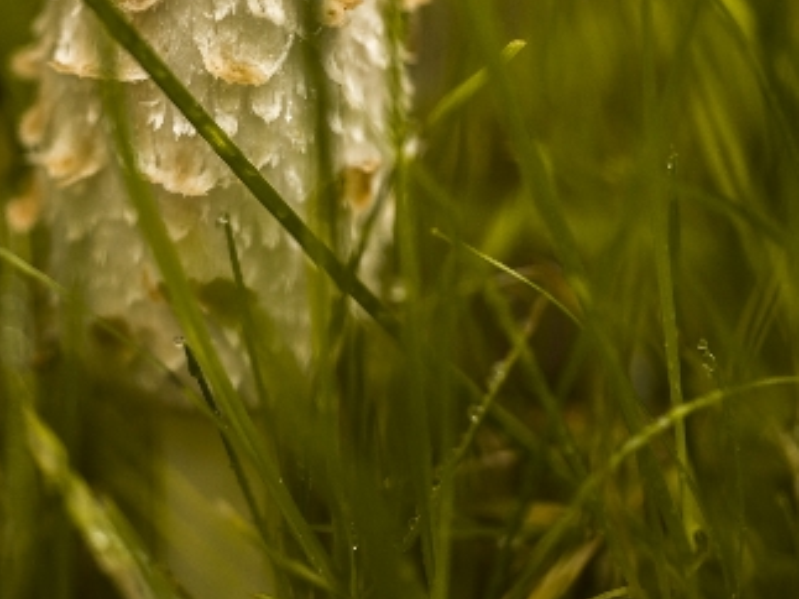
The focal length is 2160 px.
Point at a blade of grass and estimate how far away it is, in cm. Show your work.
Location: (206, 340)
Endpoints: (107, 87), (325, 577)
Size in the image = sqrt((325 - 107)^2 + (577 - 87)^2) = 536 px
Physical size: about 5.8 cm
Distance from the camera = focal length * physical size / size in the image = 2160 * 5.8 / 536 = 23.4 cm
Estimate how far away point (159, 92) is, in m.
0.26
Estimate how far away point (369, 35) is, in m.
0.26
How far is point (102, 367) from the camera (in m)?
0.28
